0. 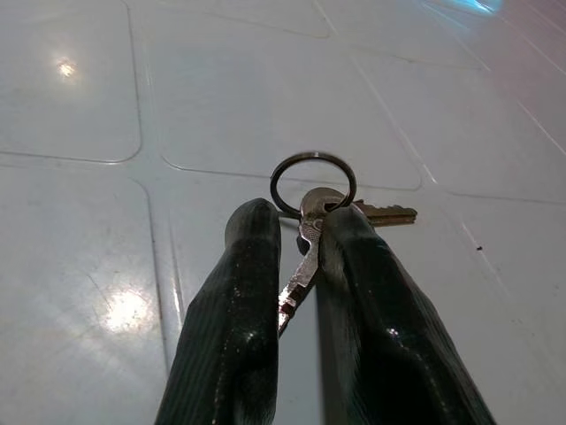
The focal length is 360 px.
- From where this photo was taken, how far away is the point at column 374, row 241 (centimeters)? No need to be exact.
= 8
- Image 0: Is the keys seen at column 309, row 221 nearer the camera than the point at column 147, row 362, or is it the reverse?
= point at column 147, row 362
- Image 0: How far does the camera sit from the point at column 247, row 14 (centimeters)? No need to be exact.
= 18
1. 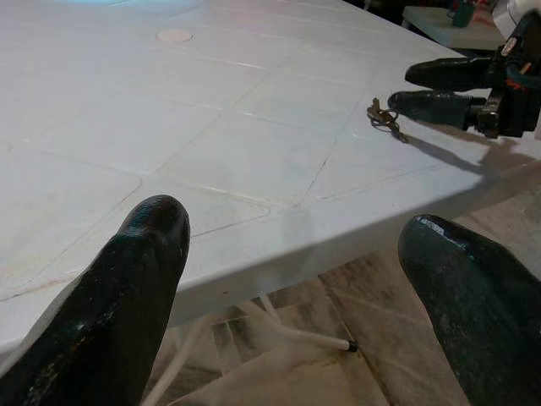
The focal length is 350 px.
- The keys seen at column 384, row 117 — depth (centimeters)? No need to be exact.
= 33
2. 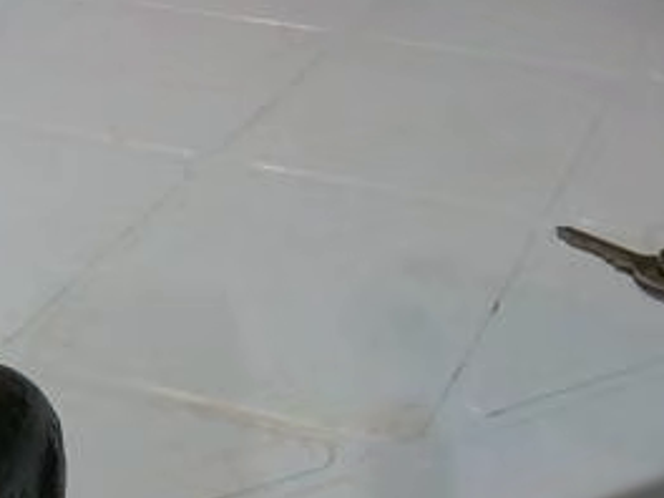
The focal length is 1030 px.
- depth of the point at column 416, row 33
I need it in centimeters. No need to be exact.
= 44
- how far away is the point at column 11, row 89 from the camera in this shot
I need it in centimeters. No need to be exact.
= 38
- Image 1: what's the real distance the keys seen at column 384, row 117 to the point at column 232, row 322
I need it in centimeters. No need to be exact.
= 74
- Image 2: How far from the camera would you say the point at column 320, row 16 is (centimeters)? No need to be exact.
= 45
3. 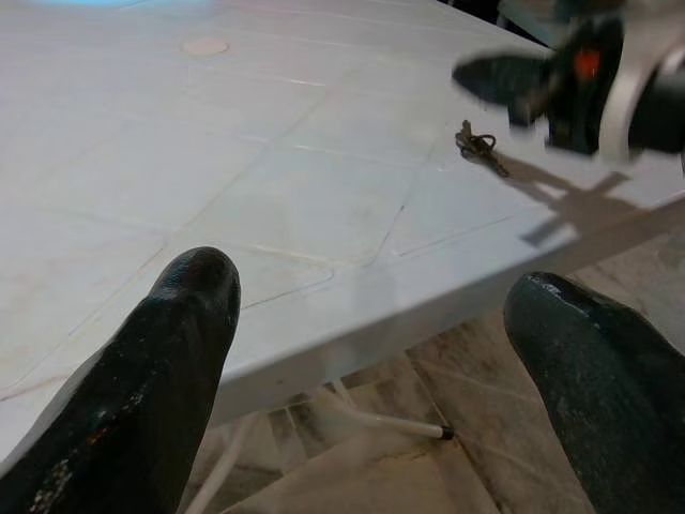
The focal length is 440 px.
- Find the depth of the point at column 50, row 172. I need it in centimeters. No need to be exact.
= 29
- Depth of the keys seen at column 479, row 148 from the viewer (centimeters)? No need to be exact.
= 33
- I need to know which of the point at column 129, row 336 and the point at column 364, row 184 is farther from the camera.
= point at column 364, row 184
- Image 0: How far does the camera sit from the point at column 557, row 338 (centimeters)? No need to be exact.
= 11
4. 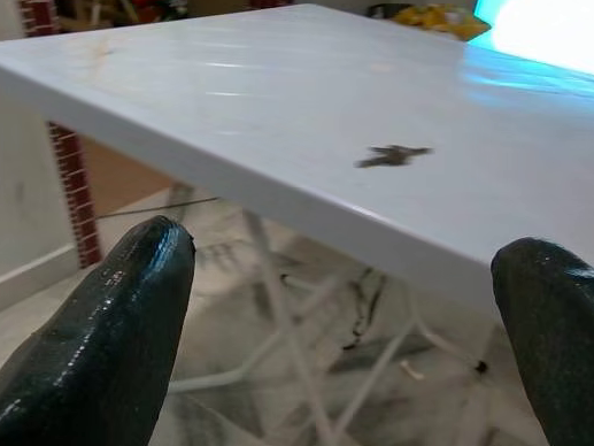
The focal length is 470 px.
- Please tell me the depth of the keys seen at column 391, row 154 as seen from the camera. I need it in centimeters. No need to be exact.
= 38
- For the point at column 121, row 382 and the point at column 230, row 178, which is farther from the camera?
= point at column 230, row 178
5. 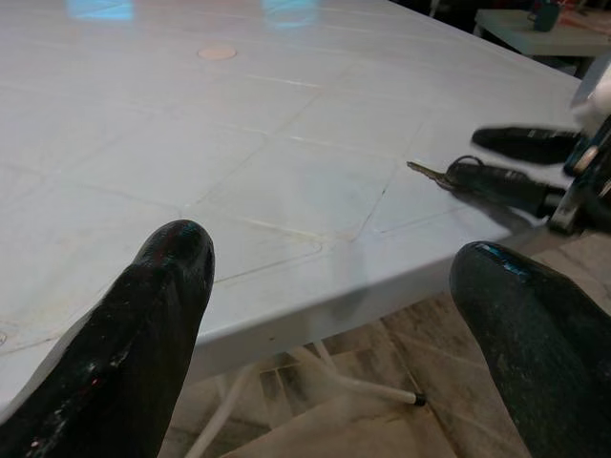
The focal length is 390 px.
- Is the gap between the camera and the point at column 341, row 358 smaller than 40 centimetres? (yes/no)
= no
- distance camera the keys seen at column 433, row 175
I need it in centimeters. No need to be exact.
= 30
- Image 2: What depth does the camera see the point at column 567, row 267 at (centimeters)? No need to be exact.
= 30
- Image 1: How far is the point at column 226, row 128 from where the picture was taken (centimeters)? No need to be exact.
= 31
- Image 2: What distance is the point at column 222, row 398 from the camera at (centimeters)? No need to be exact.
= 25
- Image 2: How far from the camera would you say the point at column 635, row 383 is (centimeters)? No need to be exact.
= 26
